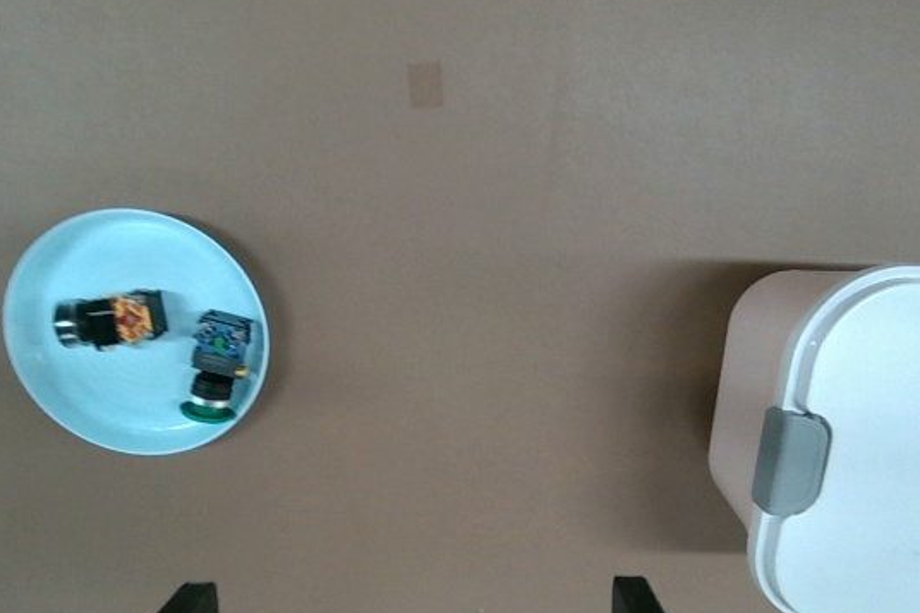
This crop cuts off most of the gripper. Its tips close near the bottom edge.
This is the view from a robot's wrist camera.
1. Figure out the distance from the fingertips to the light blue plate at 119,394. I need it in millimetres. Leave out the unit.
425
